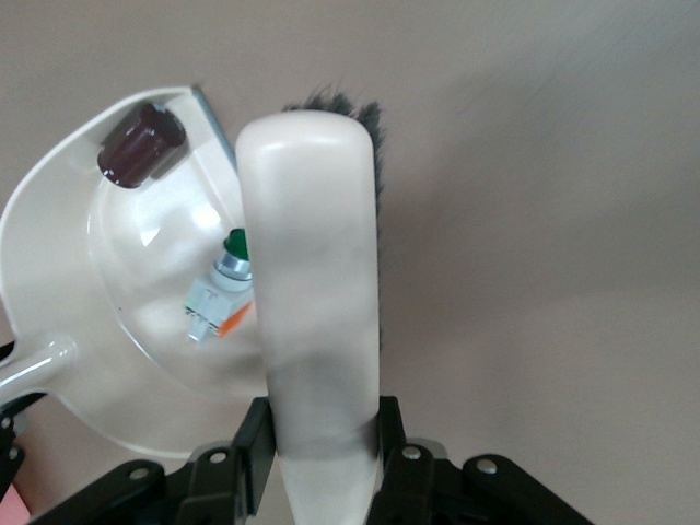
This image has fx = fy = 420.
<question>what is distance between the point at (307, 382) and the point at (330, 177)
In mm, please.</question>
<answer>67 mm</answer>
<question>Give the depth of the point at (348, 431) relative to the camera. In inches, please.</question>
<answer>6 in</answer>
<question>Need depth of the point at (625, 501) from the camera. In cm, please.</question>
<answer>28 cm</answer>
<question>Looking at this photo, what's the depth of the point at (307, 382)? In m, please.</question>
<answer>0.14 m</answer>
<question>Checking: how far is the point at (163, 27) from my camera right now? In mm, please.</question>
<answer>255 mm</answer>
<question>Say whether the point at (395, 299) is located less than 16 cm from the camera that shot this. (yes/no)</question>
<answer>no</answer>
